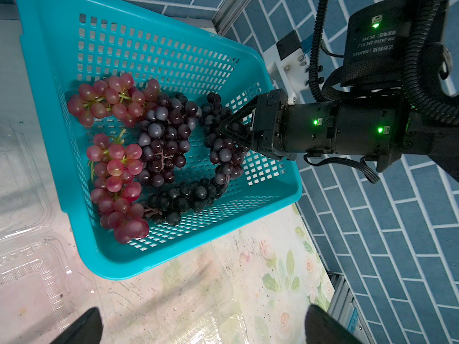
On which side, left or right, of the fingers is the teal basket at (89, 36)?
Left
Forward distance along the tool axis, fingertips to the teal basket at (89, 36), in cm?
Approximately 21.4 cm
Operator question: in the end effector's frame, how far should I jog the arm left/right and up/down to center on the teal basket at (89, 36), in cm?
Left by 12.6 cm and up by 12.8 cm
